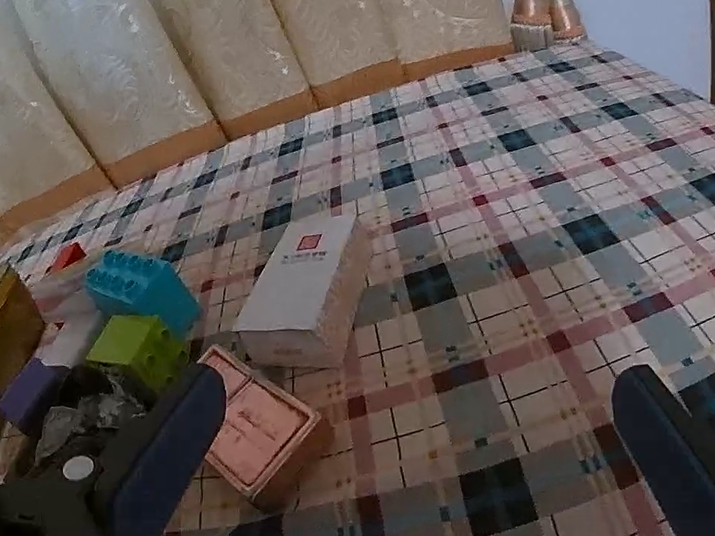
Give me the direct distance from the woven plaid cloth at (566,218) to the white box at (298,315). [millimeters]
140 millimeters

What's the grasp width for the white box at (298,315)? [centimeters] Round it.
5 centimeters

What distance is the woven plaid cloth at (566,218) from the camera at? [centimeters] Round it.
23 centimeters

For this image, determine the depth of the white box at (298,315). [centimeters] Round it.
19 centimeters

